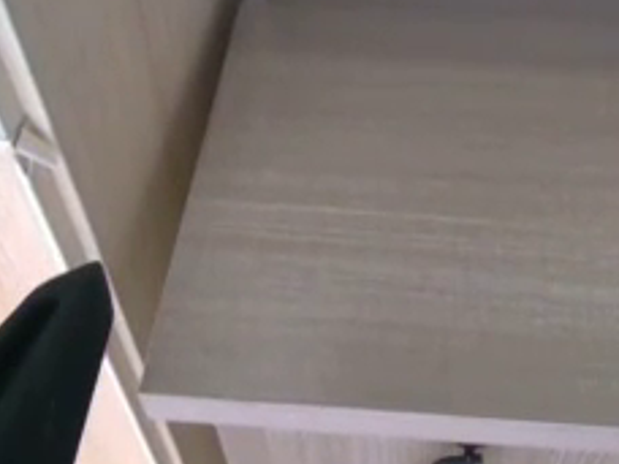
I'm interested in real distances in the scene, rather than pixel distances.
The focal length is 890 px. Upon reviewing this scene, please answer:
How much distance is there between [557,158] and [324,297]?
6.63 inches

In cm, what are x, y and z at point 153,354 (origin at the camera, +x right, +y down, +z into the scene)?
(-7.8, 6.2, 44.9)

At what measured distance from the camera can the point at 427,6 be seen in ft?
2.024

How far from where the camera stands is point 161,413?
448 millimetres

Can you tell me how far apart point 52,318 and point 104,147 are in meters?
0.368

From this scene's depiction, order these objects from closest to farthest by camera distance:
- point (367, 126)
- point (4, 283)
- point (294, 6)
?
point (4, 283) < point (367, 126) < point (294, 6)

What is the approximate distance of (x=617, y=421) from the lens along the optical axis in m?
0.409

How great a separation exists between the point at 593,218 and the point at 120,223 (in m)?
0.262

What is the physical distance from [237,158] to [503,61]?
0.609ft

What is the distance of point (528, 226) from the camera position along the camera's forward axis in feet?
1.607

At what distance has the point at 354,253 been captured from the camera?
48.1cm

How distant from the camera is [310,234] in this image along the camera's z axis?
0.491 meters

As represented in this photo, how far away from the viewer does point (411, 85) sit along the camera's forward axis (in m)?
0.567

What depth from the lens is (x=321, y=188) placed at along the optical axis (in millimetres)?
513

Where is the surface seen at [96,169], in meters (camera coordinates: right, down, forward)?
(-0.108, -0.030, 0.465)

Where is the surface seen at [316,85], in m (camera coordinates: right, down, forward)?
(0.005, -0.090, 0.569)

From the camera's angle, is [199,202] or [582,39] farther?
[582,39]

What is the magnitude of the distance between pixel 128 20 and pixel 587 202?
0.267m

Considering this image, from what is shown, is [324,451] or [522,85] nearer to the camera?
[324,451]

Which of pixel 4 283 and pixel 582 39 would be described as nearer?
pixel 4 283

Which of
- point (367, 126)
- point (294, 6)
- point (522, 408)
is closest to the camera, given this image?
point (522, 408)

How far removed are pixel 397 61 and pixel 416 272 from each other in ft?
0.558

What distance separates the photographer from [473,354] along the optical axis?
437 mm
